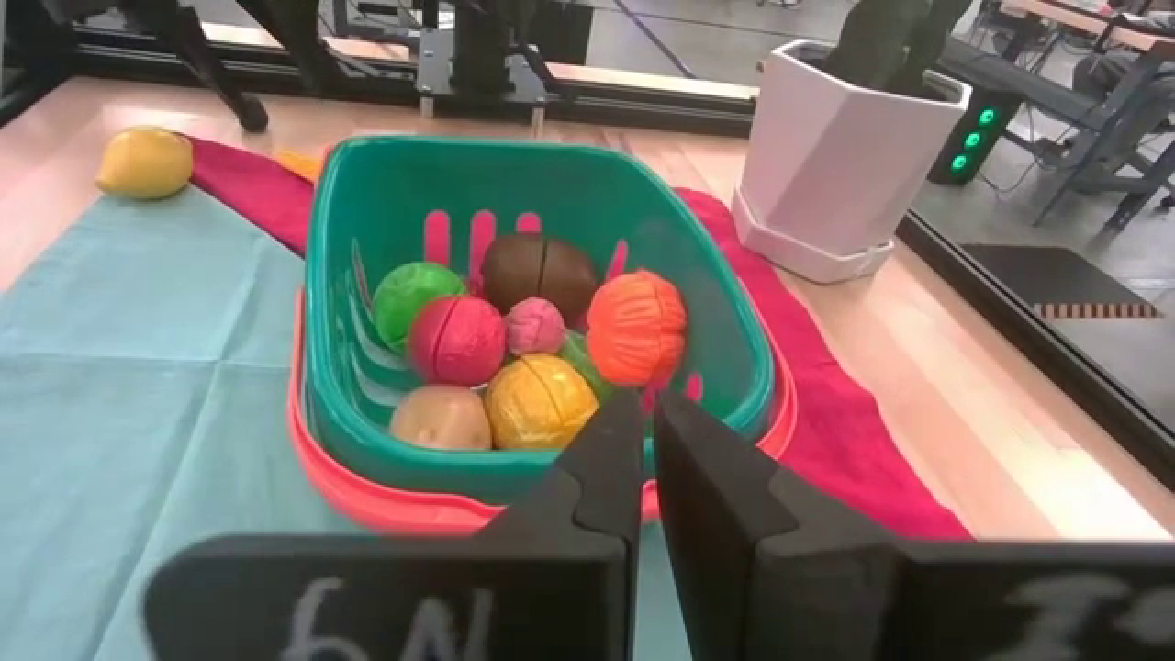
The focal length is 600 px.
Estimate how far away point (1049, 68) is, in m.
3.339
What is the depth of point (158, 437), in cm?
25.3
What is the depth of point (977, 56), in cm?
327.8
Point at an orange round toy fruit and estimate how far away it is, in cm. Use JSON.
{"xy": [637, 309], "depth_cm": 25.9}
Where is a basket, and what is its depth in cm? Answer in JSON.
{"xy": [417, 199], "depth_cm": 33.1}
